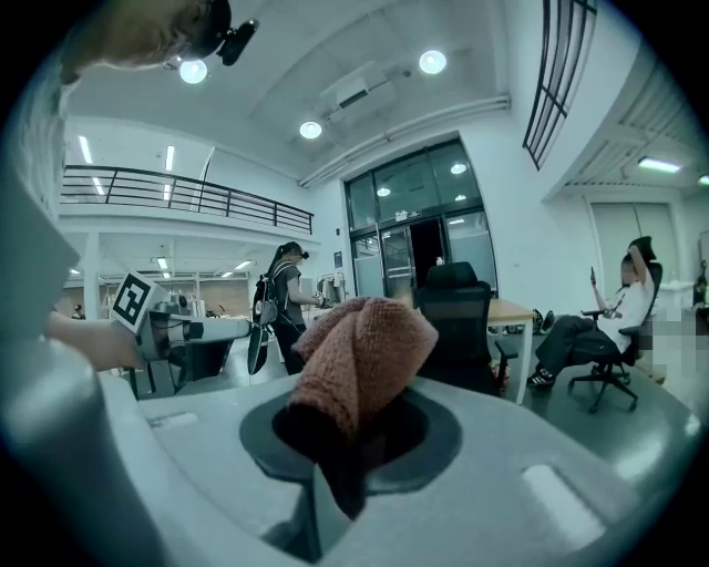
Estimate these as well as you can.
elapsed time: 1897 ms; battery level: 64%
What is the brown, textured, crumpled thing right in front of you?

It is a brown cloth, like a small towel.

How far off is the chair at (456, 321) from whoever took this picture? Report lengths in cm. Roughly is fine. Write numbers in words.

One hundred two centimetres.

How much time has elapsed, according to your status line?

1897 ms

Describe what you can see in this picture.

A fisheye view of a bright, high-ceilinged indoor space shows a brown cloth close to the camera, with black office chairs, a person standing with a backpack and another person sitting on the right.

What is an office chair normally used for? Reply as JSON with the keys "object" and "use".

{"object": "office chair", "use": "sitting on, usually while working at a desk"}

